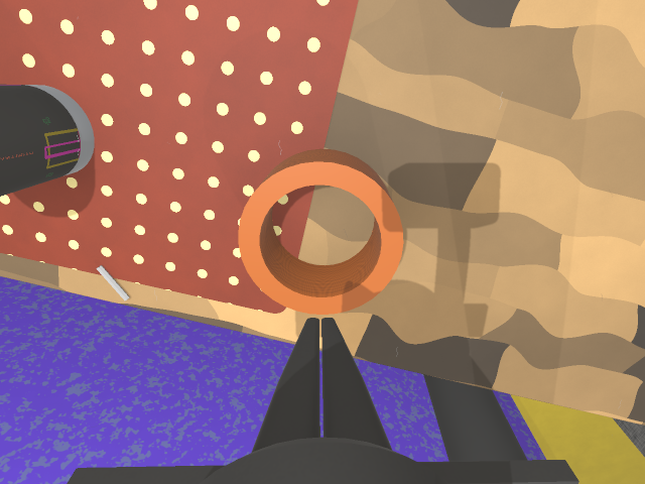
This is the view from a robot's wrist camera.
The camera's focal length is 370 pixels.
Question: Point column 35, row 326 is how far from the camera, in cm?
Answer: 63.5 centimeters

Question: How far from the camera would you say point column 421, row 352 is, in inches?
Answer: 12.5 inches

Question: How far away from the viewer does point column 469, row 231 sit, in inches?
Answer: 10.8 inches

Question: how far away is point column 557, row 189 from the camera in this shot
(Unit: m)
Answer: 0.260 meters

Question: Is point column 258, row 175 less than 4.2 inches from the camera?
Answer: No

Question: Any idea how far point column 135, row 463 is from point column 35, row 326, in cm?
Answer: 33.1 centimeters

